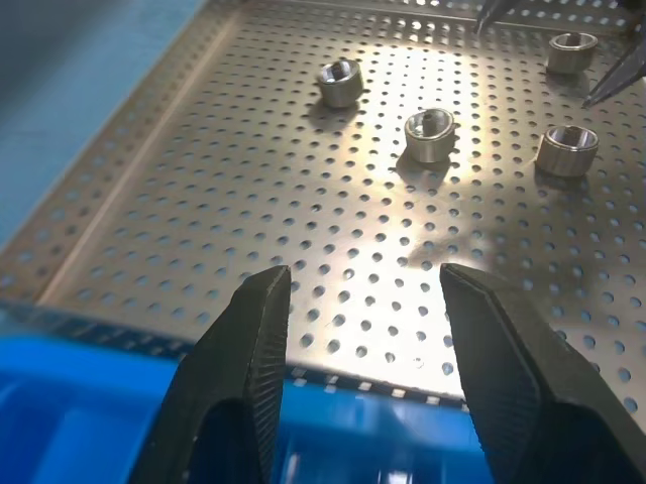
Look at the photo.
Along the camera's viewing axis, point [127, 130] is 279 millimetres out.
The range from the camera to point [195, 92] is 326 millimetres.
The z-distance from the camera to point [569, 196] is 261 millimetres.
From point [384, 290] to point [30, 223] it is 203 millimetres.
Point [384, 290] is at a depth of 226 millimetres.
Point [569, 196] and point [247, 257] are 214 millimetres apart.
